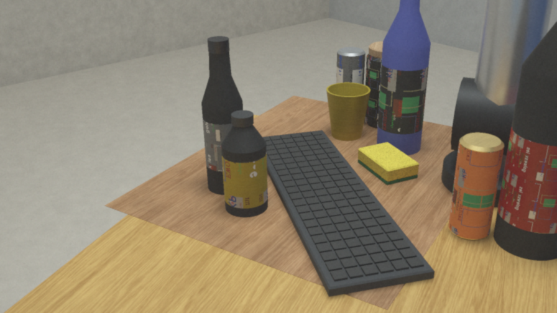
Work out how far the sponge near <388, 163> is from the camera's viewpoint. Measure in centimetres.
90.9
What's the z-distance of the can near <475, 185> from the camera in centimetres?
72.5
Report the depth value at the spot at pixel <387, 36>. Measure in centimetres.
93.7
Can you see whether the bottle near <218, 108> or the spot at pixel <556, 172> is farther from the camera?
bottle near <218, 108>
